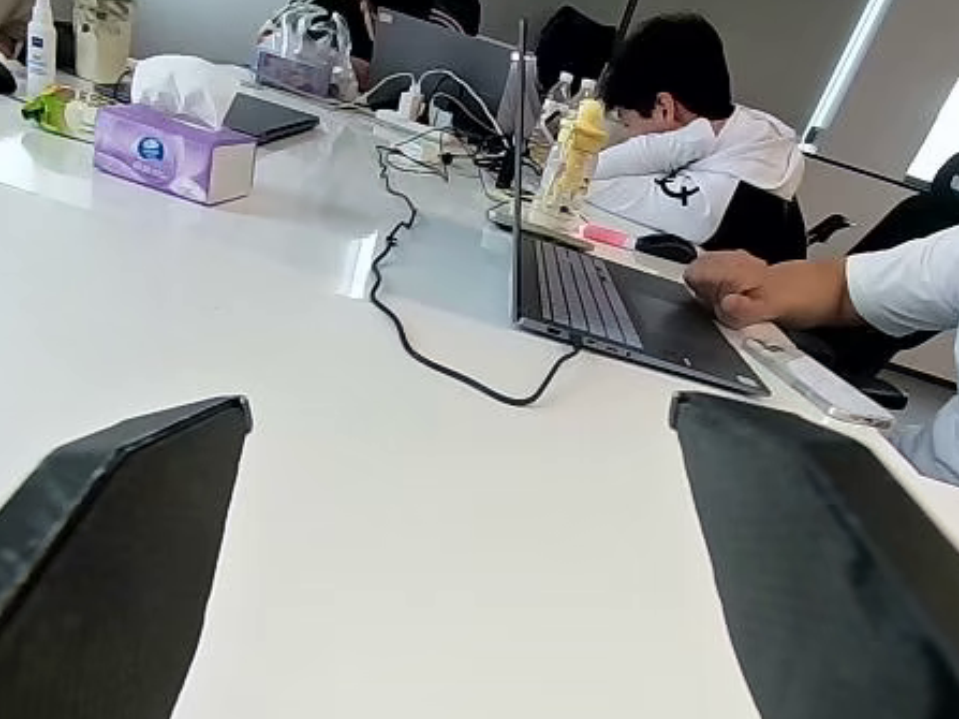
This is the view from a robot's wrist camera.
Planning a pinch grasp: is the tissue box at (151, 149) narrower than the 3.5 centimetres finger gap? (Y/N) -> N
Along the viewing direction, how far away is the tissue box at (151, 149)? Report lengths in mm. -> Its depth is about 647 millimetres.
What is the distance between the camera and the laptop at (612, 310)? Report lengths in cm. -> Looks like 70.8 centimetres.
